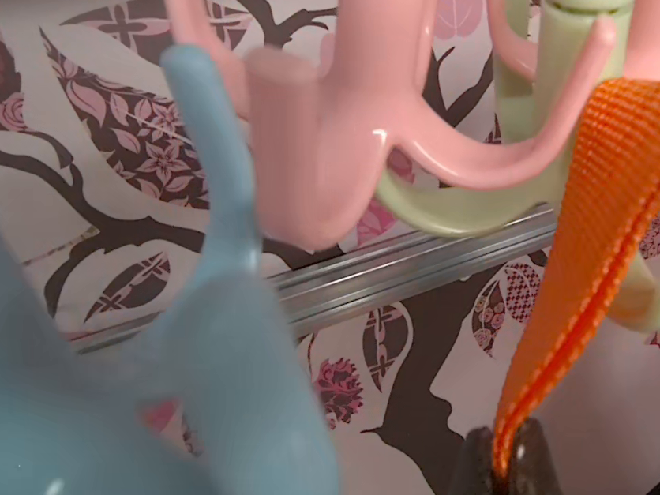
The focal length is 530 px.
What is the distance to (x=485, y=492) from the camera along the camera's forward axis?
0.256ft

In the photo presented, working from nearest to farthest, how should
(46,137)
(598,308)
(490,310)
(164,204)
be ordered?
(598,308), (46,137), (164,204), (490,310)

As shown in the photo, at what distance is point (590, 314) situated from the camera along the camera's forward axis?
0.071 metres

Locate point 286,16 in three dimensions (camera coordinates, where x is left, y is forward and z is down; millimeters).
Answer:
(24, 316, -127)

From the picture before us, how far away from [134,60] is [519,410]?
292mm

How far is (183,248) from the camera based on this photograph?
37.4 cm

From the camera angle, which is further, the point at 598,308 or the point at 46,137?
the point at 46,137

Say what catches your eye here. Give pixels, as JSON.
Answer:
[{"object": "orange strap", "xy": [658, 167]}]

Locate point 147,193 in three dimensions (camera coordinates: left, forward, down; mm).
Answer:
(99, 353, -33)

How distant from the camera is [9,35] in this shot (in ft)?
0.989

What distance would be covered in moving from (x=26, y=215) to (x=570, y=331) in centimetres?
33.3

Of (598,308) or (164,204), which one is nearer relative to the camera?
(598,308)

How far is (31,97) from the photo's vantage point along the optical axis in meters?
0.317

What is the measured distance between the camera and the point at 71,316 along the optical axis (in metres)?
0.379

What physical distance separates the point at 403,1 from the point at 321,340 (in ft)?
1.221

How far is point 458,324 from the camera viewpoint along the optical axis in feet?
1.516

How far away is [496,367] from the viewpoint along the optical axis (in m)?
0.498

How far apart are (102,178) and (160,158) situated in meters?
0.030
